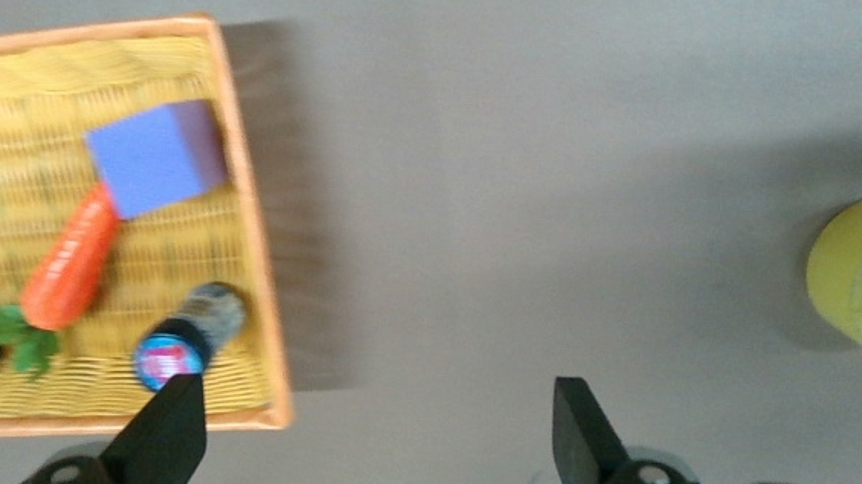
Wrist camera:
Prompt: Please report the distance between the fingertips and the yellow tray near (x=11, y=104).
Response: ~42.5 cm.

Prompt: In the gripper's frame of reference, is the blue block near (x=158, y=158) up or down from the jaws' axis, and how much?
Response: Up by 6.3 cm.

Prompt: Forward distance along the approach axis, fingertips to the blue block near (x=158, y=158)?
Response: ~21.8 cm.

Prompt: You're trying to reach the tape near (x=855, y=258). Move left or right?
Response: Right.

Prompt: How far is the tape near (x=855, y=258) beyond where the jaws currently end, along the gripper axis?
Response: ~21.5 cm.

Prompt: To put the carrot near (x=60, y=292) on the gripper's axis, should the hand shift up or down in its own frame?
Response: Down.

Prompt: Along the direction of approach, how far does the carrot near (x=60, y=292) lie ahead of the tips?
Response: ~26.7 cm.

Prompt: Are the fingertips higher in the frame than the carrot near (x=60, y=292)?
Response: No.

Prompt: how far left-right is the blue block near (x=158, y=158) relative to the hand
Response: Left by 15.4 cm.

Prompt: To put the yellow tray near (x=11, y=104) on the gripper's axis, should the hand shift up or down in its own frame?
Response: Up.

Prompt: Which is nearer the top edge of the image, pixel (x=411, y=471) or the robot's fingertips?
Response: The robot's fingertips.

